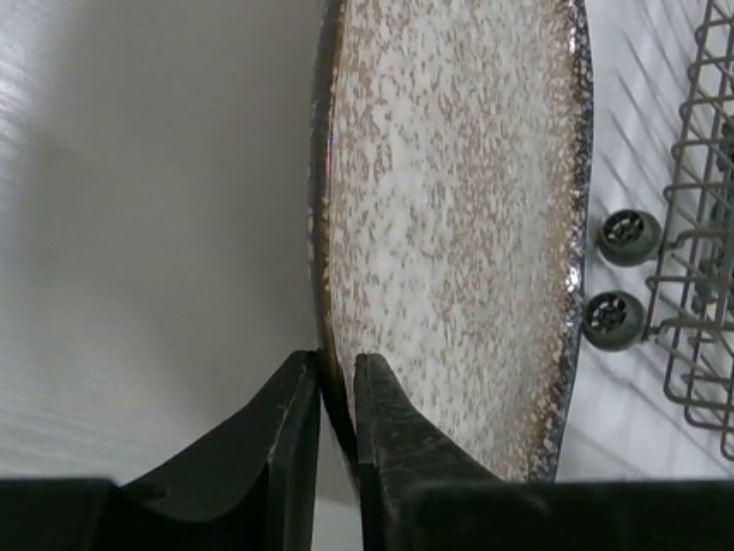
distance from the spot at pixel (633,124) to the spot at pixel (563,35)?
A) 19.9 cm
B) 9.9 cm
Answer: A
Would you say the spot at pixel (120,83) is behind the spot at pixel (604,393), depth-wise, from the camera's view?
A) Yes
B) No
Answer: B
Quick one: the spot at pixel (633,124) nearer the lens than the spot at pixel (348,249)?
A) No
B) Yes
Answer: A
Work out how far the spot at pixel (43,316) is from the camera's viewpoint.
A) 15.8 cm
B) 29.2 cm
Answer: A
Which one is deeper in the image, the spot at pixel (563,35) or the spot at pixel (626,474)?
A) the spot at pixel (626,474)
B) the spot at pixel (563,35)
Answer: A
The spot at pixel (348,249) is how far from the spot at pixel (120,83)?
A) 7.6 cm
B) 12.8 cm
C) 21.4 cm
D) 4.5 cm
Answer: A
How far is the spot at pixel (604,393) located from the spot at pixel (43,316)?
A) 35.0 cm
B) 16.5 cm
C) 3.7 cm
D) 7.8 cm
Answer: A
